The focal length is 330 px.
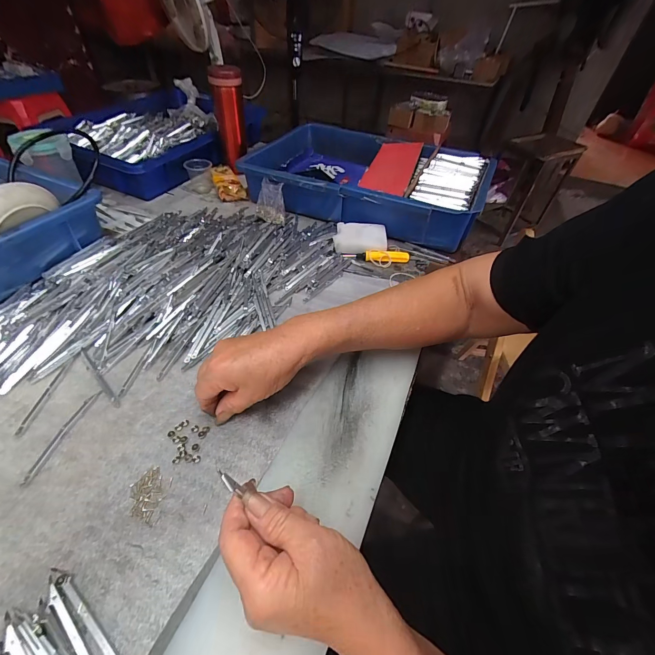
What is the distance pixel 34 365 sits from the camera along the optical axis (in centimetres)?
35.1

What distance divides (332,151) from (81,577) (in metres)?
0.799

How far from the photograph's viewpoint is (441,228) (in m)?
0.505

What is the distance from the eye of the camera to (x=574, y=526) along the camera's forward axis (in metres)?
0.199

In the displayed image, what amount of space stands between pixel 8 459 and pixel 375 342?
0.343 meters

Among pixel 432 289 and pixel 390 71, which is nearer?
pixel 432 289

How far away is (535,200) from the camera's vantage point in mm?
1776

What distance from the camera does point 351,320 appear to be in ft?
1.011

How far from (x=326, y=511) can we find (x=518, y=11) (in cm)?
189.9

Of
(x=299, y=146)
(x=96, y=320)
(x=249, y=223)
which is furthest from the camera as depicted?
(x=299, y=146)

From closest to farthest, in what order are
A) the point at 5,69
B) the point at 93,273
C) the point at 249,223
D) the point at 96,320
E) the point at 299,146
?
the point at 96,320 < the point at 93,273 < the point at 249,223 < the point at 299,146 < the point at 5,69

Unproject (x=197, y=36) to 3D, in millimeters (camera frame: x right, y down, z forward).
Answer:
(-572, -1284, 1445)

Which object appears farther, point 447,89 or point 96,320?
point 447,89

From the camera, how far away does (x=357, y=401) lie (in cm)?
33.8

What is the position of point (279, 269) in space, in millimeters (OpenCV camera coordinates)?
(-68, -82, 464)

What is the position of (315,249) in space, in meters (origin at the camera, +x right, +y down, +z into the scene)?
(-0.019, -0.120, 0.505)

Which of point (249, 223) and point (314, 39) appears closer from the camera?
point (249, 223)

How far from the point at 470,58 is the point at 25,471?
73.66 inches

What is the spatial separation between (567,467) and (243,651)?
0.240 metres

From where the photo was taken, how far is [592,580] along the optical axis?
17.8cm

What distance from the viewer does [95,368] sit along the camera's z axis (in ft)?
1.159

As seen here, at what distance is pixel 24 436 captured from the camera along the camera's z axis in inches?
11.88

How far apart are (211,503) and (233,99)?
661 mm
